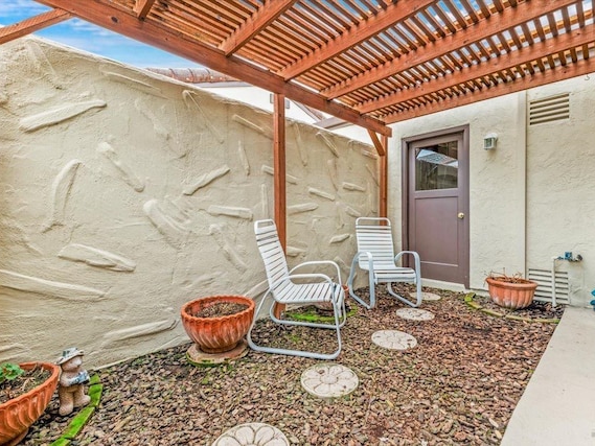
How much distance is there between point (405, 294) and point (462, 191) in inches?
58.4

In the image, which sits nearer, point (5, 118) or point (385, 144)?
point (5, 118)

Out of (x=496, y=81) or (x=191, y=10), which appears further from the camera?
(x=496, y=81)

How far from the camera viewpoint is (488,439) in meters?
1.30

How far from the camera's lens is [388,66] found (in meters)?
2.72

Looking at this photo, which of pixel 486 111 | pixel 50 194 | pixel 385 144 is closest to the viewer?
pixel 50 194

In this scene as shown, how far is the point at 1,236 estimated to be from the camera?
1655 mm

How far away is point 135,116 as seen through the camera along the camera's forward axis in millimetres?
2121

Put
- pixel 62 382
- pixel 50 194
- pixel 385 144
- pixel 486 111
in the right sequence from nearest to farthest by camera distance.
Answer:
pixel 62 382 → pixel 50 194 → pixel 486 111 → pixel 385 144

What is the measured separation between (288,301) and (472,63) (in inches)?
110

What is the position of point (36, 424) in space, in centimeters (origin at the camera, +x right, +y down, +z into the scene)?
(-127, 98, 146)

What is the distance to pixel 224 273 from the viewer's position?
2.60 meters

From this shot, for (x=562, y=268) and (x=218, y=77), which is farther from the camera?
(x=218, y=77)

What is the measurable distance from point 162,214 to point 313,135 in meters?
1.95

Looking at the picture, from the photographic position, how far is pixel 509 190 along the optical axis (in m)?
3.32

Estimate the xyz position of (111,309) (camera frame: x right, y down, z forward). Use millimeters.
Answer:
(-1258, 587, 2020)

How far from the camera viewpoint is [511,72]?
2939 millimetres

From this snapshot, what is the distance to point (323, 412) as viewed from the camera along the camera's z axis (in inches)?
59.6

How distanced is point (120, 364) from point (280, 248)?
57.5 inches

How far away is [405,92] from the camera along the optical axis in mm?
3332

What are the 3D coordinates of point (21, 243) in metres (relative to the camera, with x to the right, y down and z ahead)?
(-1.58, 0.12, 1.72)

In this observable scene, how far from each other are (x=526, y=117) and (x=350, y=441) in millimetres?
3664

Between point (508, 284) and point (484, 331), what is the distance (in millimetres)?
787
